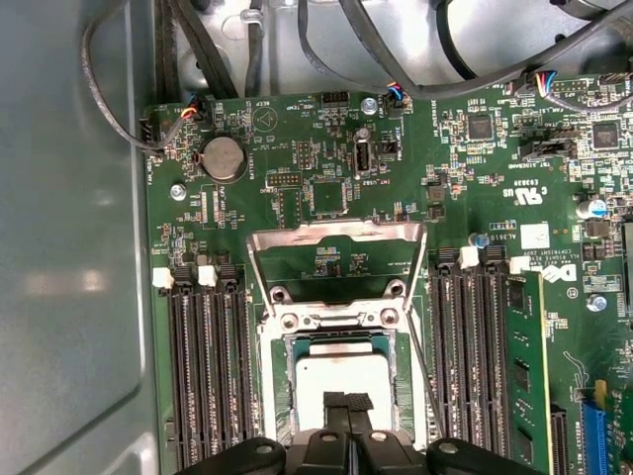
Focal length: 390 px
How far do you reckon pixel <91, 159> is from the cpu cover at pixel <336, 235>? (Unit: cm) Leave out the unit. 10.7
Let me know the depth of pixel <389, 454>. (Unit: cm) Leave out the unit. 9.6
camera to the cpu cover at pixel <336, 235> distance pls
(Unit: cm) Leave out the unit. 18.5
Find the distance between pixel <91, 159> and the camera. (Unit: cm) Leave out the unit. 15.3
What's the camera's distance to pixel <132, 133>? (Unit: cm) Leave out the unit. 18.2
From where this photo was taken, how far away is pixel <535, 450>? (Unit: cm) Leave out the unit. 15.8
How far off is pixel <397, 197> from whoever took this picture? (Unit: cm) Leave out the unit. 18.6
